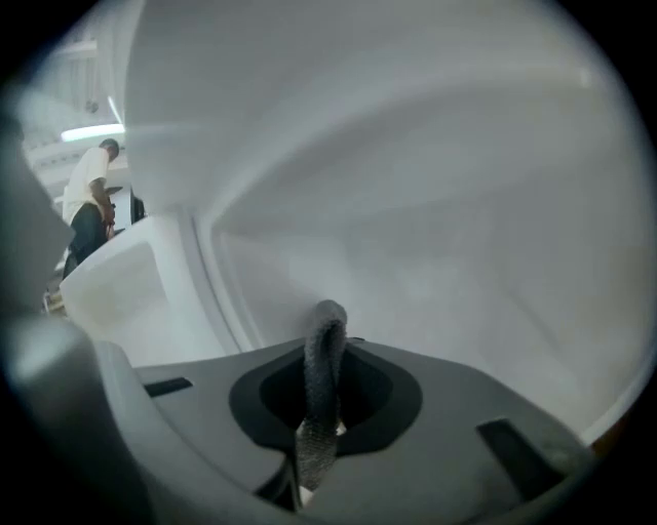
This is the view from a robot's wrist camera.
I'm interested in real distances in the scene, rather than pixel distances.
Query: Please compute the straight-line distance between point (x=323, y=398) and point (x=440, y=333).
Result: 16.4 cm
Query: Point (x=440, y=333) is it farther from camera than point (x=393, y=386)? Write 1 for yes and 0 for no.
Result: 1
Query: Quick one: depth of point (x=319, y=377)?
Result: 7.9 cm
Query: Judging from the image, how far is point (x=312, y=353) from point (x=393, y=386)?
Result: 4.7 cm
Query: For point (x=312, y=353) and point (x=386, y=388), whose distance to the camera is larger?
Result: point (x=312, y=353)
Query: If you measured straight from point (x=386, y=388) to point (x=319, y=377) with a ruler, what would you get?
Result: 4.2 cm
